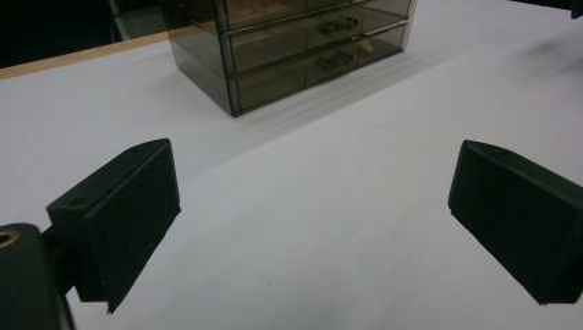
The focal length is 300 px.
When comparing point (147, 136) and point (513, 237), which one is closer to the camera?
point (513, 237)

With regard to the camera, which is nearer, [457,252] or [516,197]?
[516,197]

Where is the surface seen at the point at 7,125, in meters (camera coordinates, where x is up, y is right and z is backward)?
(0.035, -0.249, -0.259)

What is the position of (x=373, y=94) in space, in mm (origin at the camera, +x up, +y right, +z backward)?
(69, 79, -289)

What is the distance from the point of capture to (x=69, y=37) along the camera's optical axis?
1413 mm

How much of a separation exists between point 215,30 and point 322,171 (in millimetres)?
129

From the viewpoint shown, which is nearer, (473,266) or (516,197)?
(516,197)

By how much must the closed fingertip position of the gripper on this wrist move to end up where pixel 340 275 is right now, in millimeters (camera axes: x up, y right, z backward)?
(-55, 15, -41)

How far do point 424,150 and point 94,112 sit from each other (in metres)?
0.291

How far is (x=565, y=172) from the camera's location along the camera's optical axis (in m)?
0.205

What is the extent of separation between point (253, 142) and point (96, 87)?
0.203 meters

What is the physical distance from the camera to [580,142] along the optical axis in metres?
0.230

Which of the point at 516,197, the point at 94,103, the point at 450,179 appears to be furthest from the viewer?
the point at 94,103

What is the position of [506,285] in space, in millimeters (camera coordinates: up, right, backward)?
(-60, 107, -147)

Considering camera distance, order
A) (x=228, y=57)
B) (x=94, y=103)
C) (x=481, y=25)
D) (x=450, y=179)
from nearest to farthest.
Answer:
(x=450, y=179) < (x=228, y=57) < (x=94, y=103) < (x=481, y=25)

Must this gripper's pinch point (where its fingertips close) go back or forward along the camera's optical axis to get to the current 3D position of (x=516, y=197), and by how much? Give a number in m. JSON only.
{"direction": "back", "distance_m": 0.041}

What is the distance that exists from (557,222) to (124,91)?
34.4cm

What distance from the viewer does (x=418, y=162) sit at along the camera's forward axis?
8.48 inches

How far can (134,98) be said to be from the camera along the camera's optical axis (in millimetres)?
293

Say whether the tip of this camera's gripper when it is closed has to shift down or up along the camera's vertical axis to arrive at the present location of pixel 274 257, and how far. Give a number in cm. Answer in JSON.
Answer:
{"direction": "down", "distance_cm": 4.8}

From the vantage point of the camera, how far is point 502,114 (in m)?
0.259

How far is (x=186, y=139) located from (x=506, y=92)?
30.1 centimetres

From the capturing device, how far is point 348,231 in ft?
0.566

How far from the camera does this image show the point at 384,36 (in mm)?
325

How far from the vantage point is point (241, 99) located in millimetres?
255

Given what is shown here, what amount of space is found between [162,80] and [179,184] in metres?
0.169

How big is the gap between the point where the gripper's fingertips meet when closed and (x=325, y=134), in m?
0.135
